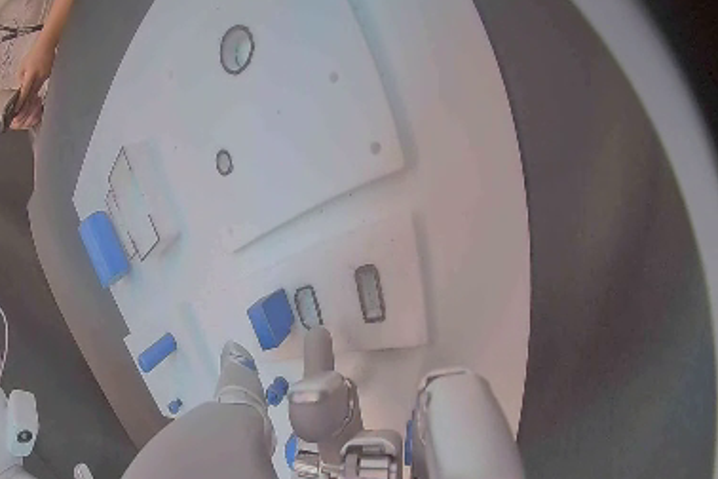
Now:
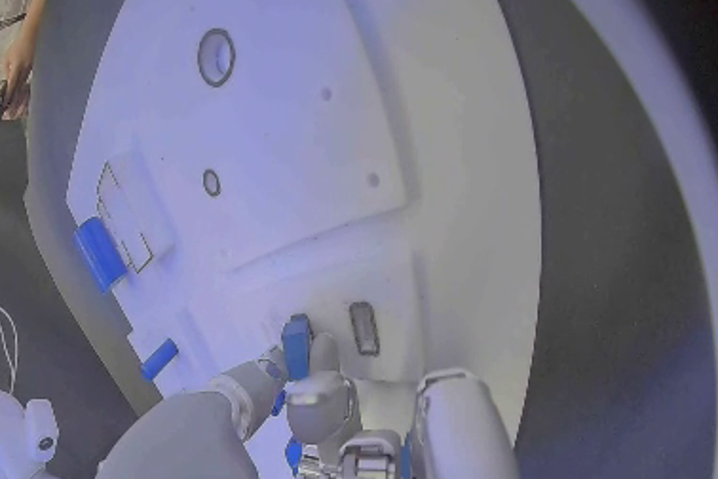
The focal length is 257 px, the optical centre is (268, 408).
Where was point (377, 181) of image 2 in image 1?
[378, 148]
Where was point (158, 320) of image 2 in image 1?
[157, 312]
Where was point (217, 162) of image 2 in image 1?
[231, 142]
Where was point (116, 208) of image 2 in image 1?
[126, 195]
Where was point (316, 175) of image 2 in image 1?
[323, 147]
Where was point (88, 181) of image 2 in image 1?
[97, 175]
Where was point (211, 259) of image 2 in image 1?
[217, 241]
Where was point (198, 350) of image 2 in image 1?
[197, 341]
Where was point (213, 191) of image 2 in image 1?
[225, 170]
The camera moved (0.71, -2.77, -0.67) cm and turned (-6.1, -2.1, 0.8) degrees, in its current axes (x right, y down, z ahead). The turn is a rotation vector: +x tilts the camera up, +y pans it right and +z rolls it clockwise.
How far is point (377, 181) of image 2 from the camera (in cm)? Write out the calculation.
Same point in image 1: (378, 148)
Lens distortion: too large to triangulate
Estimated depth: about 7.5 cm
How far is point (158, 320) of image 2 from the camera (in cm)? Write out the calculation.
Same point in image 1: (157, 312)
Lens distortion: too large to triangulate
Estimated depth: about 24.7 cm
